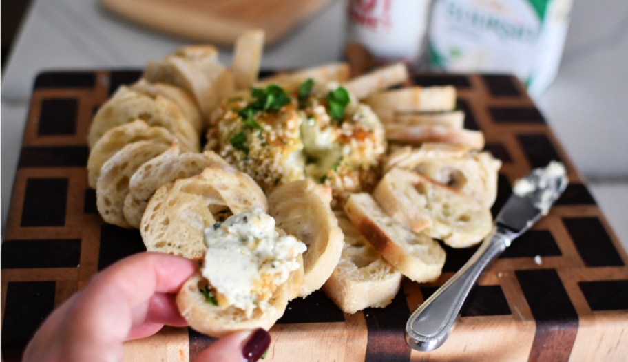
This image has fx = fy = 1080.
Prompt: Pick the nearer of the chopped green herb garnish at [263, 104] and the round bread slice at [230, 314]. Return JSON.
Response: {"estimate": "round bread slice"}

Prompt: Whats the length of the chopped green herb garnish at [263, 104]
[centimetres] Return JSON.
Response: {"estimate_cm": 3.2}

Prompt: Is the width of the soft white cheese at [249, 260] above 10 cm? Return JSON.
Response: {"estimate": false}

Prompt: Measure the baked cheese ball for me, longest side. [centimetres] Return JSON.
Response: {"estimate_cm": 10.7}

